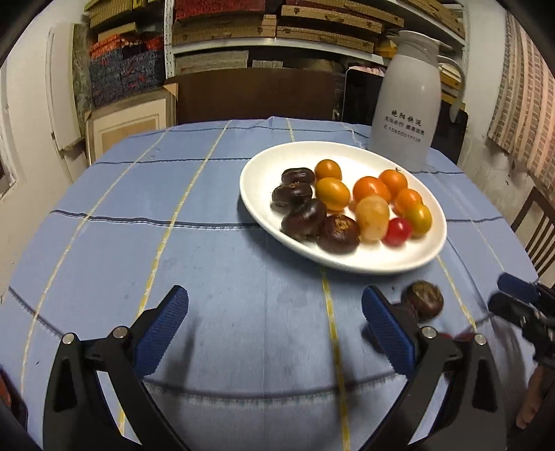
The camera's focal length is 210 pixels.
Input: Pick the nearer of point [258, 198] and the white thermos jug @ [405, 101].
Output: Point [258, 198].
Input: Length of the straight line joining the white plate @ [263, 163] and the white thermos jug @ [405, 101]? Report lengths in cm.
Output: Roughly 30 cm.
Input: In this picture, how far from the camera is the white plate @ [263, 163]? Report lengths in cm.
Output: Roughly 28 cm.
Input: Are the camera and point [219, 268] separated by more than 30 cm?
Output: No.
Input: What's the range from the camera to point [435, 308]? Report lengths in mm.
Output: Roughly 135 mm.
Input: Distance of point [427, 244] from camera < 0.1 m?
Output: No.
